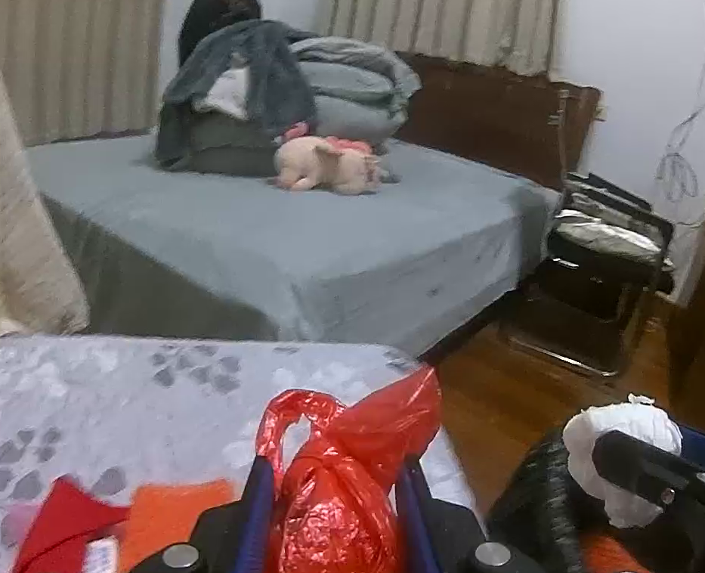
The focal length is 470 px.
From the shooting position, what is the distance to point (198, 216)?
0.926m

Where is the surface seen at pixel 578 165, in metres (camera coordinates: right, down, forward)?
(1.147, -0.649, 2.120)

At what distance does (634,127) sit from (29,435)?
255.7 cm

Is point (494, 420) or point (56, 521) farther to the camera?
point (494, 420)

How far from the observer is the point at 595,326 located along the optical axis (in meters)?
1.841

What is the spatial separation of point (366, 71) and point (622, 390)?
4.617ft

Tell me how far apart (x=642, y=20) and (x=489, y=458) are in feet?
7.527

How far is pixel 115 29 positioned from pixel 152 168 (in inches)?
54.64

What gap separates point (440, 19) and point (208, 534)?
9.157 ft

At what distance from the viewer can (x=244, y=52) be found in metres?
1.302

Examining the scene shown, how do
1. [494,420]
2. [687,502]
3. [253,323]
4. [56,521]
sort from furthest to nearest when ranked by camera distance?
[494,420]
[253,323]
[56,521]
[687,502]

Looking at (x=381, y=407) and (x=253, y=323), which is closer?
(x=381, y=407)

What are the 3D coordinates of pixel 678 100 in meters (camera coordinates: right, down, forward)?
(1.633, -1.004, 1.781)

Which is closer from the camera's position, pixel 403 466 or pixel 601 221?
pixel 403 466

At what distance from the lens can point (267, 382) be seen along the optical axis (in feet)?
1.324

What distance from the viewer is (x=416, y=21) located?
2.381m

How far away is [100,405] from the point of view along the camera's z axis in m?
0.339

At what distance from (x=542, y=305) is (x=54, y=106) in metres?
2.607

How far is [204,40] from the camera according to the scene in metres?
1.334

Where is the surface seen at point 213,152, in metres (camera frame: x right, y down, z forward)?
(-0.446, -0.448, 1.428)

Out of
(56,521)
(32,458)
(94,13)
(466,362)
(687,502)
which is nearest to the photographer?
(687,502)

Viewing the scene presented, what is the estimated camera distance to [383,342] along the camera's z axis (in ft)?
3.205

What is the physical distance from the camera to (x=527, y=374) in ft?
4.759
